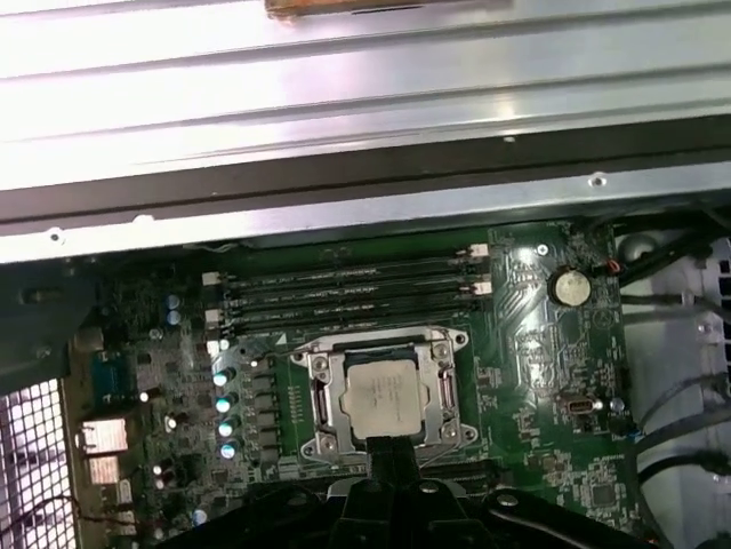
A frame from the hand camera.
From this vantage point, how far off is the surface at x=666, y=498 (centimetres)? Reply in plain English.
Answer:
27.5 centimetres.
How far does the camera sit from the cpu at x=384, y=398 (centimetres)? Reply in plain English.
Answer:
Roughly 25.4 centimetres from the viewpoint.
what is distance between the surface at x=109, y=509 and the cpu at x=384, y=398
Measure in centimetres. Reply in plain English.
Answer:
Roughly 16.4 centimetres in a straight line.
How far off is the surface at x=637, y=47 from the surface at x=529, y=293 (centimetres)? Reply in plain English.
Answer:
Just about 17.6 centimetres.
Roughly how far is the surface at x=537, y=267 from the surface at x=193, y=259 in the actual scene (centimetres)? Reply in plain English.
Answer:
About 20.0 centimetres apart.
Find the distance between the surface at x=637, y=47 and the camera. Measure in centimetres. Reply in plain English.
Answer:
It's 28.5 centimetres away.
The surface at x=109, y=509 — depth (centimetres)? Reply in plain English.
Answer:
It's about 24.8 centimetres away.
What depth would a depth sensor at the camera report for the surface at x=193, y=259 (centimetres)? Reply in plain English.
Answer:
About 26.3 centimetres from the camera.
